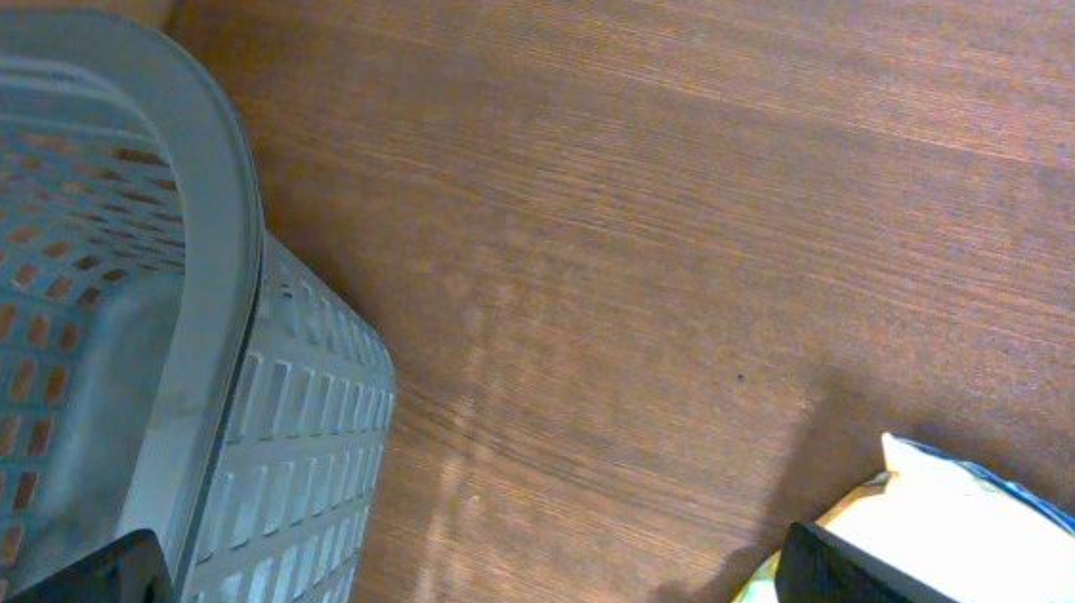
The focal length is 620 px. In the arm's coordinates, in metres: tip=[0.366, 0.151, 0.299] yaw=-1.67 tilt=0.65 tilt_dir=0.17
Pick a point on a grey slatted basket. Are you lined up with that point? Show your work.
Grey slatted basket: pixel (90, 304)
Spot straight below the gripper: (573, 478)
Offset right in the picture: about -0.323 m
Offset up in the picture: about 0.115 m
Picture right, in the arm's axes = (cos(yaw), sin(yaw)) = (cos(-1.67), sin(-1.67)) = (-0.099, -0.995)
Picture up, in the arm's axes = (-sin(yaw), cos(yaw)) = (0.995, -0.099)
Move = offset right * picture right + offset up * picture up = -0.323 * (-0.099, -0.995) + 0.115 * (0.995, -0.099) = (0.146, 0.310) m
New position = tip + move = (0.366, 0.151) + (0.146, 0.310) = (0.512, 0.461) m
Distance to move = sqrt(0.146^2 + 0.310^2) = 0.343 m
Lined up (within 0.02 m)? 0.343 >= 0.02, so no
